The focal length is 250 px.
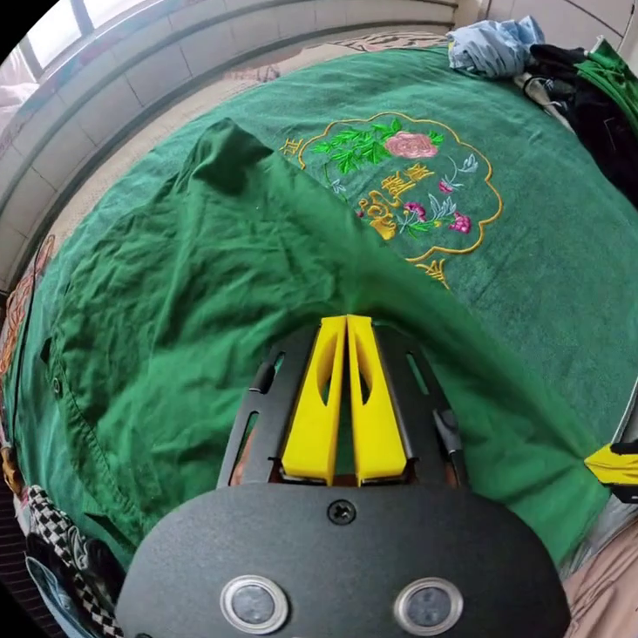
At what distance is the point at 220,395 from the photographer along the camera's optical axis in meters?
0.20

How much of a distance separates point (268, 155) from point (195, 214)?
13.9 centimetres

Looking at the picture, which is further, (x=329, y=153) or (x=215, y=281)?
(x=329, y=153)

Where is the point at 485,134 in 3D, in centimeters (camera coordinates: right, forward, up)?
(30.1, 31.4, 35.6)

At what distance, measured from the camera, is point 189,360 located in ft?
0.71

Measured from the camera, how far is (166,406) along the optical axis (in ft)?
0.65

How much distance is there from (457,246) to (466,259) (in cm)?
2.1

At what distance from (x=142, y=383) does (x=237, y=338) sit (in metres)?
0.12

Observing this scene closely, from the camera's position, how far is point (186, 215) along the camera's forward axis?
28.6 cm

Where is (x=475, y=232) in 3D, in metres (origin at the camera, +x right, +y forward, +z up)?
(0.205, 0.271, 0.118)

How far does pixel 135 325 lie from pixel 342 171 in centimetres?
33.7

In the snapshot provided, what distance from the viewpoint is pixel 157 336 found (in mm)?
234

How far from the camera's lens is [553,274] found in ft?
0.78

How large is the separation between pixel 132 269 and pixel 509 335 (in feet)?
1.57

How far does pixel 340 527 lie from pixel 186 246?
0.973ft

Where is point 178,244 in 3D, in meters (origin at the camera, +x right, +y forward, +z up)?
(-0.176, 0.273, 0.092)

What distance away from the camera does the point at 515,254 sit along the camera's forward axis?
256 millimetres

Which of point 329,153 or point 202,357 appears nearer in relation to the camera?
point 202,357

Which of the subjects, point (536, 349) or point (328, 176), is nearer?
point (536, 349)

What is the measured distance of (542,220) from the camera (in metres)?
0.26

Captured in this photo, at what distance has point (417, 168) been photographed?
1.006 ft
